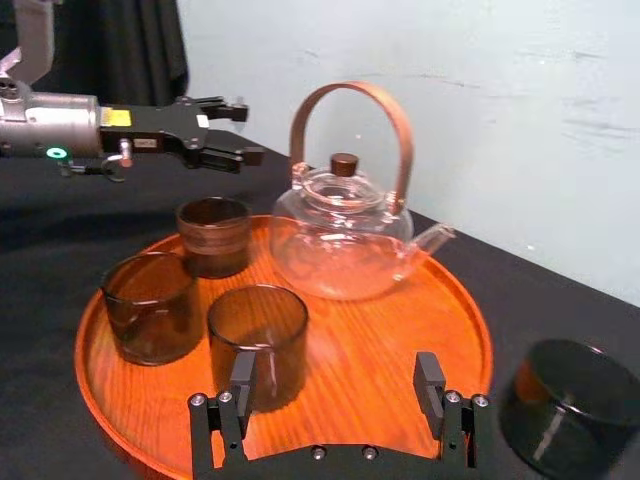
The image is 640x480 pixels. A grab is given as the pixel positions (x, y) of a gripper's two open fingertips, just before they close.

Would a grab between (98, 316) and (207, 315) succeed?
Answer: Yes

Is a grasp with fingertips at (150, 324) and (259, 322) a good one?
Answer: No

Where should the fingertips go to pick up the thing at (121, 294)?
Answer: [[92, 321], [213, 295]]

